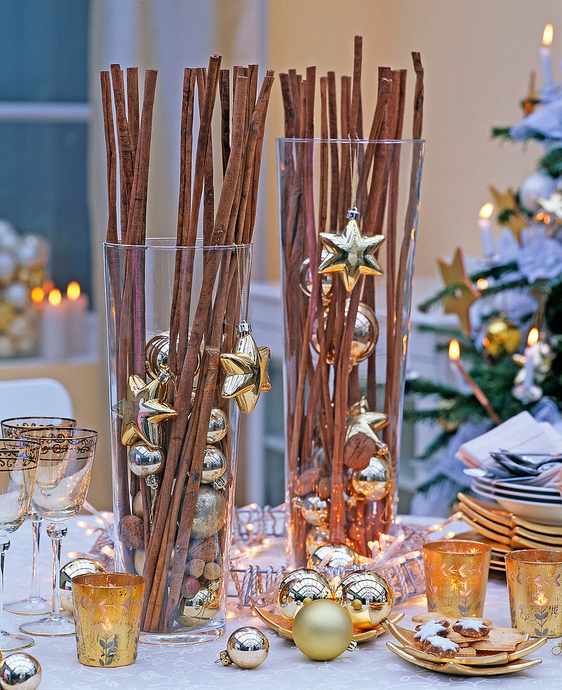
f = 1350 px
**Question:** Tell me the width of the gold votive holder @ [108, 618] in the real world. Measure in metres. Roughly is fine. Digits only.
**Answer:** 0.05

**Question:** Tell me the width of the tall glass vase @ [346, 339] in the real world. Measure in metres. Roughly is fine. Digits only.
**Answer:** 0.11

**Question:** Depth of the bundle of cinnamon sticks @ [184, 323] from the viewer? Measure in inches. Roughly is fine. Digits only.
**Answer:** 44

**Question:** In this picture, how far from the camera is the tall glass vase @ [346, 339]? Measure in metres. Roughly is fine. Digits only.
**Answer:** 1.29

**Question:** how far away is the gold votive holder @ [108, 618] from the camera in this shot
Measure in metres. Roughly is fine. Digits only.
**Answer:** 1.05

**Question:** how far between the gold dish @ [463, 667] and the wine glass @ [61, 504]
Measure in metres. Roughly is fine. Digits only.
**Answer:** 0.36

